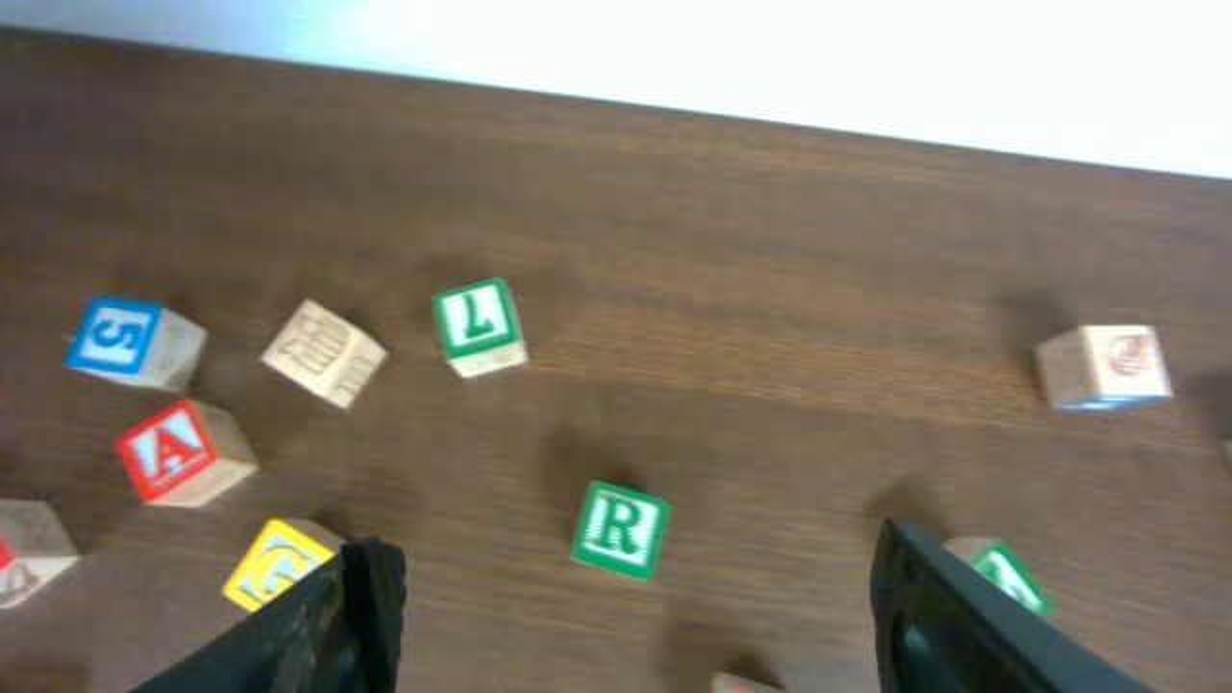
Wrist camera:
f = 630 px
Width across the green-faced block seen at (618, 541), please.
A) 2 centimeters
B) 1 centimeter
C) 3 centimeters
C
